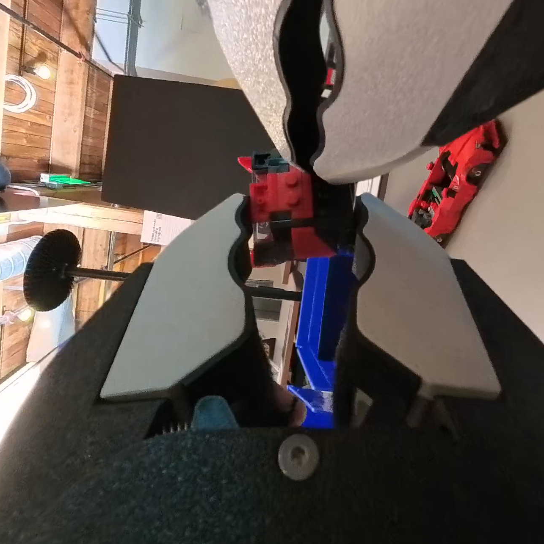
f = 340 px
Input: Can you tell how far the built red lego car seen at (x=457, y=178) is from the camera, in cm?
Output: It's roughly 31.2 centimeters from the lens.
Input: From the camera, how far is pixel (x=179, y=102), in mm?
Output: Its depth is about 696 millimeters.
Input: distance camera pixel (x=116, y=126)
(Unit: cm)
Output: That's 75.2 centimeters.
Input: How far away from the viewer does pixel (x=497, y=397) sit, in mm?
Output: The camera is 62 millimeters from pixel (x=497, y=397).
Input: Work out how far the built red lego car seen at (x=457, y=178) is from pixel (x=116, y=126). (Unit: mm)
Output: The distance is about 729 millimeters.
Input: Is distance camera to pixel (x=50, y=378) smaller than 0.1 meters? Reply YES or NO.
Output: YES.
